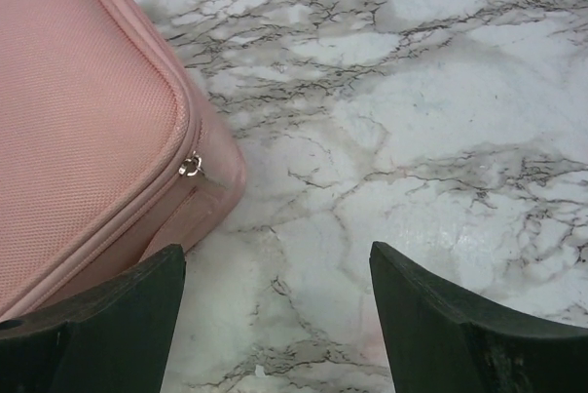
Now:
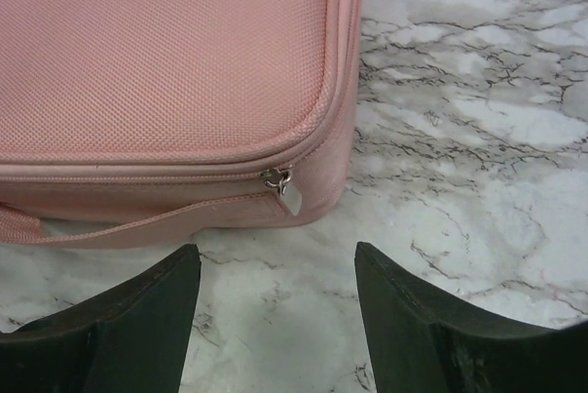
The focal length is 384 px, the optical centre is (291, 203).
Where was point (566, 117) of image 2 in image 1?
[380, 34]
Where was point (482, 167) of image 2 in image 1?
[327, 93]
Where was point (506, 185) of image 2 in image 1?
[349, 102]
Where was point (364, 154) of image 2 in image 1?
[232, 113]
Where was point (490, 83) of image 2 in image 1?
[316, 24]
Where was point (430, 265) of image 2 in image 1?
[307, 183]
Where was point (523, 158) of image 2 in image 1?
[356, 76]
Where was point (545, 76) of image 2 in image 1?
[357, 6]
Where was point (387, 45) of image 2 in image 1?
[227, 18]
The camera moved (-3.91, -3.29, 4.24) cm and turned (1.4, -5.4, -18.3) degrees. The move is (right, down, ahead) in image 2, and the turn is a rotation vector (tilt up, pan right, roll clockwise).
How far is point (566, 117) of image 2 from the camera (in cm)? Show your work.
Same point in image 1: (380, 34)
Lens distortion: small
Corrected for the turn = (380, 34) rotated by (-1.4, 5.4, 18.3) degrees = (466, 83)
Parallax in x = 466 - 566 = -100 px
Pixels from centre = 466 - 291 = 175 px
Depth = (focal length · move right - pixels from centre · move ahead) / parallax = (384 · (-3.91) - 175 · 4.24) / (-100) = (-1501.44 - 742) / (-100) = -2243.44 / (-100) = 22.4 cm
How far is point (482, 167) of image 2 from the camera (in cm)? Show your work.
Same point in image 1: (327, 93)
Lens distortion: small
Corrected for the turn = (327, 93) rotated by (-1.4, 5.4, 18.3) degrees = (395, 124)
Parallax in x = 395 - 482 = -87 px
Pixels from centre = 395 - 291 = 104 px
Depth = (focal length · move right - pixels from centre · move ahead) / parallax = (384 · (-3.91) - 104 · 4.24) / (-87) = (-1501.44 - 440.96) / (-87) = -1942.4 / (-87) = 22.3 cm
